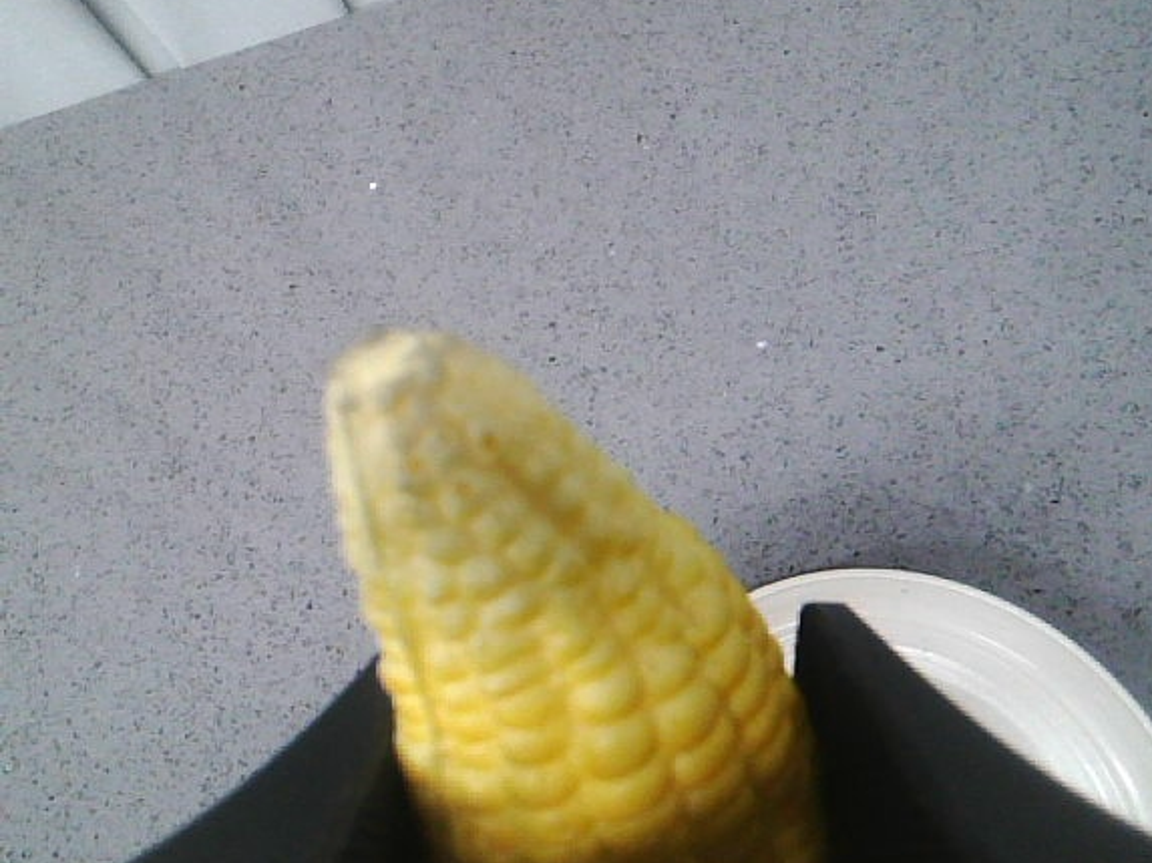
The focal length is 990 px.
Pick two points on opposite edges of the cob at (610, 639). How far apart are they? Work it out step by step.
Physical size ~ 3.7 cm
Endpoints: (390, 695), (751, 604)
Apparent size = sqrt((751 - 390)**2 + (695 - 604)**2) = 372 px
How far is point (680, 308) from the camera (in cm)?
44.3
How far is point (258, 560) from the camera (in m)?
0.44
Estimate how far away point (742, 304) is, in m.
0.44
